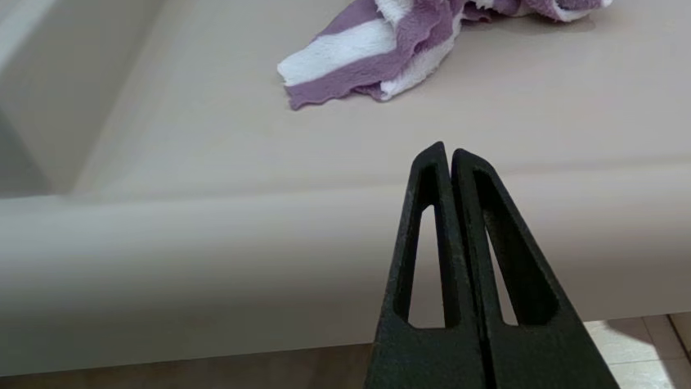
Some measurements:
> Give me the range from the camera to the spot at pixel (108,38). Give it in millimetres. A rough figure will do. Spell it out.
two hundred sixty-one millimetres
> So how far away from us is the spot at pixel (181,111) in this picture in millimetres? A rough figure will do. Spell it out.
two hundred fifty-seven millimetres
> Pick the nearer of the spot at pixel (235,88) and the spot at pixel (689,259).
the spot at pixel (689,259)
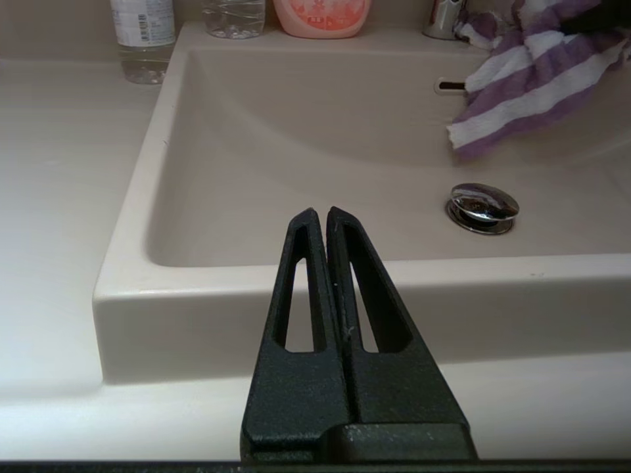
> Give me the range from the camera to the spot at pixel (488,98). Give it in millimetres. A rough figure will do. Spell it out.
four hundred seventy-two millimetres
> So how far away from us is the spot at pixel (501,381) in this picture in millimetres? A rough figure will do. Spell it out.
two hundred two millimetres
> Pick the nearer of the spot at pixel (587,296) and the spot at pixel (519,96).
the spot at pixel (587,296)
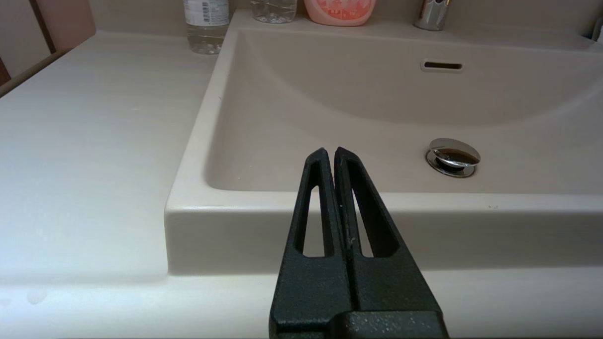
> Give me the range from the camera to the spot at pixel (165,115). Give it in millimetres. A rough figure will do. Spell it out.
three hundred thirty-three millimetres
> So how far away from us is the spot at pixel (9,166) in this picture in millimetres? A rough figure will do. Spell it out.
two hundred fifty-nine millimetres
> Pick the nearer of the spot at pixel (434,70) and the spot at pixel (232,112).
the spot at pixel (232,112)
